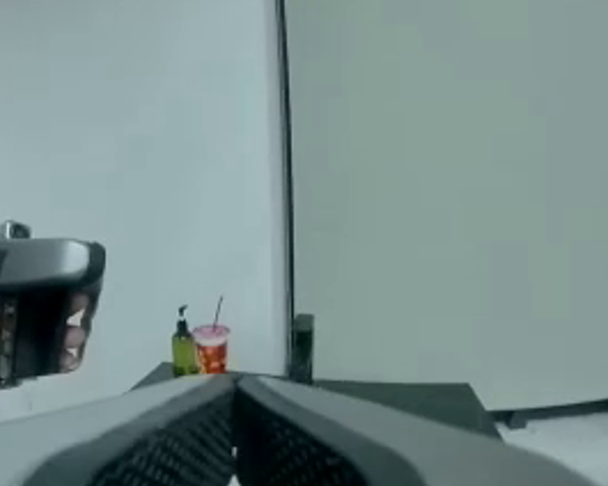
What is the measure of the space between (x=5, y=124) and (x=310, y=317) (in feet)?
4.298

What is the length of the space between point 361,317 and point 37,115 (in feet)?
4.172

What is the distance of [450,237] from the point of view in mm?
928

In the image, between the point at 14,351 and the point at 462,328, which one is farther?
the point at 462,328

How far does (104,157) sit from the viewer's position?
0.918 m

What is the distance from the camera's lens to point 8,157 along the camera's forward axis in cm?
98.1

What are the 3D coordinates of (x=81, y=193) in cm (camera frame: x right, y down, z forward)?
(-70.2, -14.7, 94.4)

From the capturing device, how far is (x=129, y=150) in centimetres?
90.3

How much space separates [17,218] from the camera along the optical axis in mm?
1002

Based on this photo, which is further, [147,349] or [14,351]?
[147,349]

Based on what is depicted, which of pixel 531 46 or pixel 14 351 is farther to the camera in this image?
pixel 531 46

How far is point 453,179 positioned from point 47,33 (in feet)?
4.768

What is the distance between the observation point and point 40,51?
0.913 meters

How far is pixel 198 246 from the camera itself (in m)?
0.904

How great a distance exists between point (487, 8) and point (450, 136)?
1.360ft

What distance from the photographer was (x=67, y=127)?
92.8 centimetres

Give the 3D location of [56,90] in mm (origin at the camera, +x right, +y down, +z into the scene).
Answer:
(-838, -517, 919)

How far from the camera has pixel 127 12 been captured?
0.853 meters

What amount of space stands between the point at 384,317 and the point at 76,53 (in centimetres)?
128.8

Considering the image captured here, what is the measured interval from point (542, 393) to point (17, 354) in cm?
123.7

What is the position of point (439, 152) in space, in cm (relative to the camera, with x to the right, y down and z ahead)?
(37.1, -23.7, 90.8)
